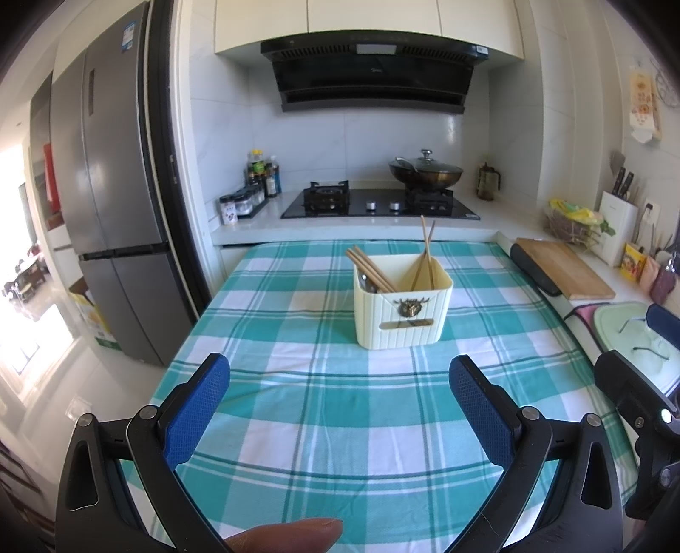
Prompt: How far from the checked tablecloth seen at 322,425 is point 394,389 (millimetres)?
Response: Just about 126 mm.

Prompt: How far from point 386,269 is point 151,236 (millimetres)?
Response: Just about 873 mm.

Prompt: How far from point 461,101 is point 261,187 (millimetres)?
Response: Just about 1042 mm.

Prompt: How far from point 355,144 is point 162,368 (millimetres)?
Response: Just about 1676 mm.

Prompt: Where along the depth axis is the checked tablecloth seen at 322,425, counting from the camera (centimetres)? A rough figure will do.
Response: The checked tablecloth seen at 322,425 sits about 33 cm away.

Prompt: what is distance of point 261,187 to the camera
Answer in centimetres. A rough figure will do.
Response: 110 cm from the camera.

